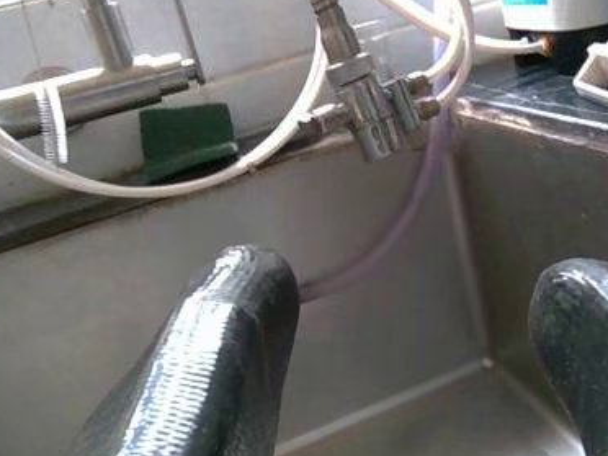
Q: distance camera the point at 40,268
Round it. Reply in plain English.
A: In this image, the depth of the point at 40,268 is roughly 43cm.
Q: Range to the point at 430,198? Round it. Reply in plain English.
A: The distance from the camera to the point at 430,198 is 48cm.
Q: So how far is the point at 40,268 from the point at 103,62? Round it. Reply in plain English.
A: Going straight from the point at 40,268 to the point at 103,62 covers 14cm.
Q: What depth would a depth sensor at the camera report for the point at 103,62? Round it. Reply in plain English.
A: From where the picture was taken, the point at 103,62 is about 42cm away.
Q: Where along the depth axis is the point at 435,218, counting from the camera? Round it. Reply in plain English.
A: Measured from the camera, the point at 435,218 is 49cm away.
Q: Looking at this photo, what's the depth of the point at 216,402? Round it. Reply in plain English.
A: The camera depth at the point at 216,402 is 6cm.
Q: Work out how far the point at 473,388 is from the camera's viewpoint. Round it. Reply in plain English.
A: The distance between the lens and the point at 473,388 is 51cm.
